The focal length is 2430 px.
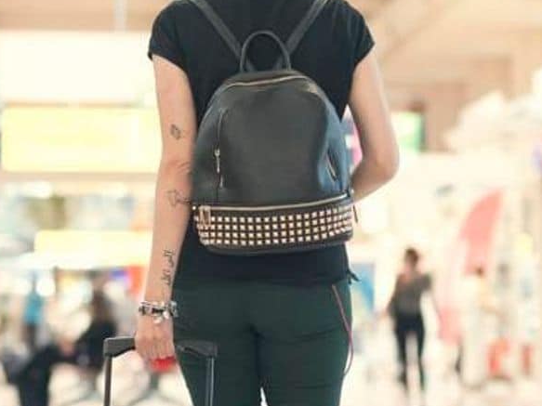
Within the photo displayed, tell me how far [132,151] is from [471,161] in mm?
5588

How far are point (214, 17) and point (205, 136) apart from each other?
0.89 ft

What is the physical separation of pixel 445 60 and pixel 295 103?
44185 mm

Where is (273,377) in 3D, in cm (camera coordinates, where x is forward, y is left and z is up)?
(448, -1, -32)

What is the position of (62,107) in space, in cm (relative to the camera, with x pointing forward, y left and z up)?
(3672, 314, 144)

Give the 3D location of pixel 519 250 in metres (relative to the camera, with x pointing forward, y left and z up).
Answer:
(37.02, -3.77, -0.72)

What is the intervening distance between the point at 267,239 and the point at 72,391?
2735 cm

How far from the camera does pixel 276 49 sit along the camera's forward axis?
454cm

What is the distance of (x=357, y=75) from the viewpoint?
460cm

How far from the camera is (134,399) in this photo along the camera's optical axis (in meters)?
22.9

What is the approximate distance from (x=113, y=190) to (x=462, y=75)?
909 centimetres

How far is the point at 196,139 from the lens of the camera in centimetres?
444

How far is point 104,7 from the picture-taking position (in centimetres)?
4214

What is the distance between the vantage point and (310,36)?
14.9ft

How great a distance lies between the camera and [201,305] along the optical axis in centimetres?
449

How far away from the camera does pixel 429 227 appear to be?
4536 cm

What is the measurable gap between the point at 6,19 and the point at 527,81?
31.0ft

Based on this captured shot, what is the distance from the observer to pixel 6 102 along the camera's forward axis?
46615 mm
